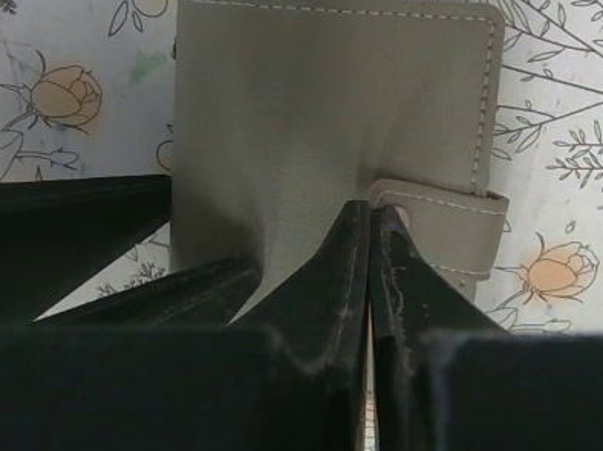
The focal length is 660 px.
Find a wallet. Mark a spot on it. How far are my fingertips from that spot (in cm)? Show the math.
Where the fingertips would meet: pixel (371, 220), depth ≈ 14.9 cm
Wallet: pixel (338, 86), depth ≈ 15.3 cm
Forward = object depth - fingertip depth = 15.3 - 14.9 = 0.4 cm
Right of the fingertips ≈ -0.8 cm
Down from the fingertips ≈ -3.0 cm
Distance = √(forward² + right² + down²) = √(0.4² + (-0.8)² + (-3.0)²) = 3.1 cm
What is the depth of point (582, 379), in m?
0.032
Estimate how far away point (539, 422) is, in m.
0.031
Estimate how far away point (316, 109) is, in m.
0.155
